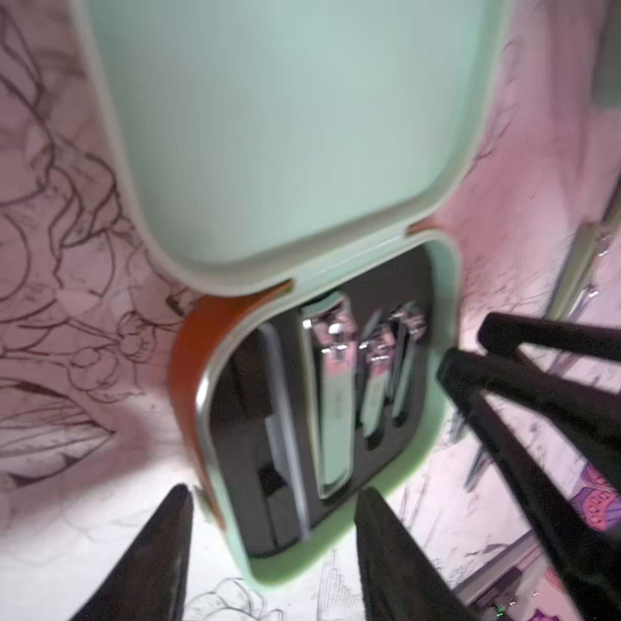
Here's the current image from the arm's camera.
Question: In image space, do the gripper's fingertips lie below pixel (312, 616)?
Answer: no

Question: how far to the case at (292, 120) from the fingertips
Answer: 3.5 inches

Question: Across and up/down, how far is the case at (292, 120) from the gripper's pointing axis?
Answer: 0.1 inches right; 3.4 inches up

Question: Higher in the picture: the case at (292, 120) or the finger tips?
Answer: the case at (292, 120)

